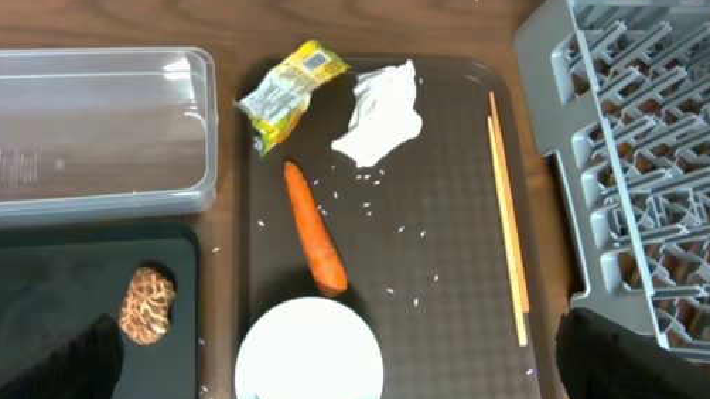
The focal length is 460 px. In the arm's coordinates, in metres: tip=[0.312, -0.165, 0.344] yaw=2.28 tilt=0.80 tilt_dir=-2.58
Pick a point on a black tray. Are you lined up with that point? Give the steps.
Black tray: pixel (13, 313)
Going straight down, the gripper lands at: (280, 329)
Offset right in the image ≈ -0.230 m
Offset up in the image ≈ 0.009 m
Image right, in the arm's axes = (cos(yaw), sin(yaw)) = (cos(2.28), sin(2.28)) = (-0.651, 0.759)
Image up, in the arm's axes = (-sin(yaw), cos(yaw)) = (-0.759, -0.651)
Move = offset right × image right + offset up × image up = -0.230 × (-0.651, 0.759) + 0.009 × (-0.759, -0.651) = (0.143, -0.180) m
Goal = tip + move = (0.312, -0.165) + (0.143, -0.180) = (0.455, -0.345) m
Distance to move = √(0.143² + (-0.180)²) = 0.230 m
Lined up (within 0.02 m)? 0.230 ≥ 0.02, so no
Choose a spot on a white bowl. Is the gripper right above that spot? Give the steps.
White bowl: pixel (310, 368)
Going straight down, the gripper lands at: (280, 329)
Offset right in the image ≈ 0.028 m
Offset up in the image ≈ -0.032 m
Image right, in the arm's axes = (cos(yaw), sin(yaw)) = (cos(2.28), sin(2.28)) = (-0.651, 0.759)
Image up, in the arm's axes = (-sin(yaw), cos(yaw)) = (-0.759, -0.651)
Move = offset right × image right + offset up × image up = 0.028 × (-0.651, 0.759) + (-0.032) × (-0.759, -0.651) = (0.006, 0.042) m
Goal = tip + move = (0.312, -0.165) + (0.006, 0.042) = (0.318, -0.123) m
Distance to move = √(0.006² + 0.042²) = 0.042 m
Lined up (within 0.02 m)? 0.042 ≥ 0.02, so no
